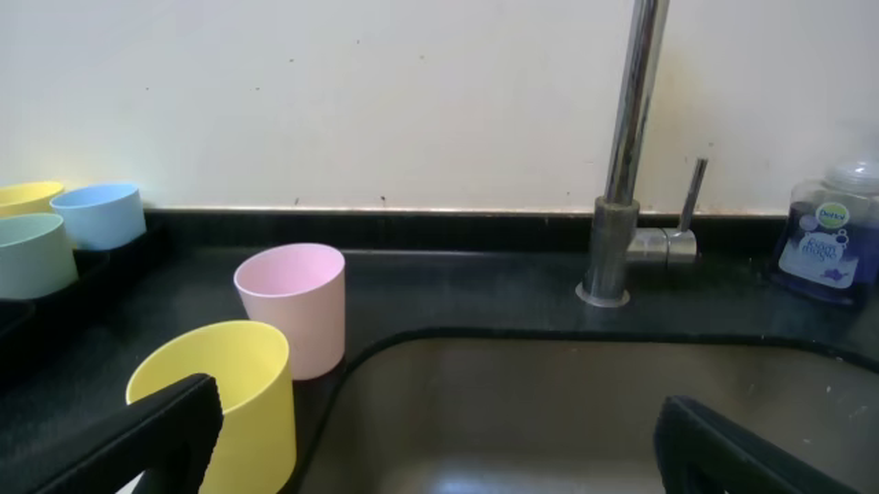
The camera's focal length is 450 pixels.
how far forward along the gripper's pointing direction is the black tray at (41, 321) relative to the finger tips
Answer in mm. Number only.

205

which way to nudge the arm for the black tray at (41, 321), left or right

left

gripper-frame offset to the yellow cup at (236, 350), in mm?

left 125, down 105, forward 139

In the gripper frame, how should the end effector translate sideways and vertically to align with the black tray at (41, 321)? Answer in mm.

left 313, down 137

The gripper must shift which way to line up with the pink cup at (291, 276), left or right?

left

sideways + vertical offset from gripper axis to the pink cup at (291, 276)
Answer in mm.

left 120, down 110

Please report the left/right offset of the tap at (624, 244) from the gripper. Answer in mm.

right 154

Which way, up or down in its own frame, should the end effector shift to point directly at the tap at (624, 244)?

down

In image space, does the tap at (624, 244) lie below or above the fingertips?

above

